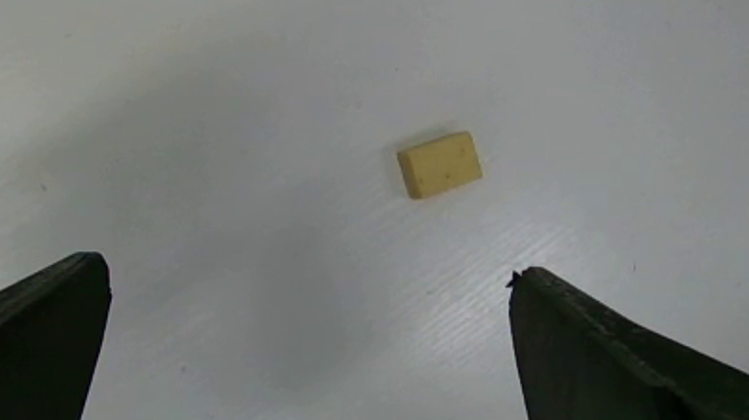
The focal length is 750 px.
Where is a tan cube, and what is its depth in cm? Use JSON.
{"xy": [437, 167], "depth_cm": 32.3}
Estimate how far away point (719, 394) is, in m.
0.08
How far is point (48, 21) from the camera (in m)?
0.28
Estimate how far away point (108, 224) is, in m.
0.28
